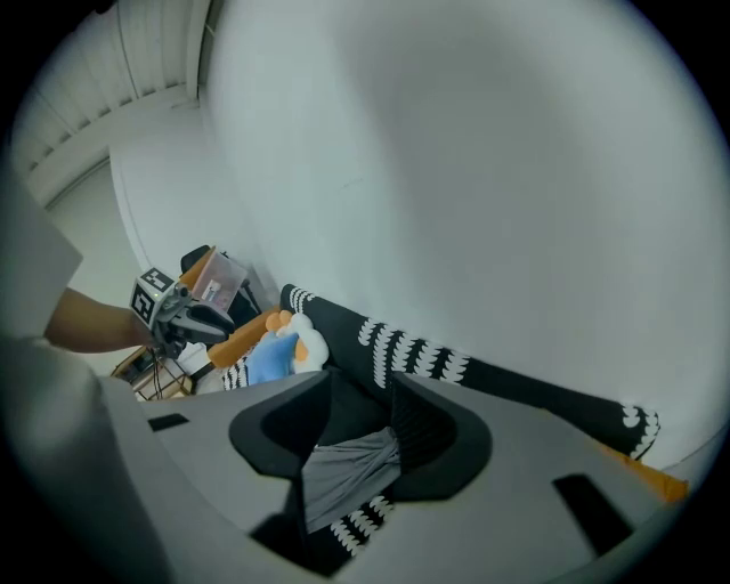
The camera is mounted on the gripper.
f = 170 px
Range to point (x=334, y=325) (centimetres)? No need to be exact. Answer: About 61 centimetres.
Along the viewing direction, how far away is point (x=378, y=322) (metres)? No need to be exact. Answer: That's 0.51 metres.
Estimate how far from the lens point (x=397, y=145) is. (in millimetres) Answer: 216 millimetres.
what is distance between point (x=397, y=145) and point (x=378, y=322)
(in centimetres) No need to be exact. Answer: My estimate is 43 centimetres.
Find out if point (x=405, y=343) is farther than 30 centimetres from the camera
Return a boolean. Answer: true
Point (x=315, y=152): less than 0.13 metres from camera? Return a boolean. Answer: false
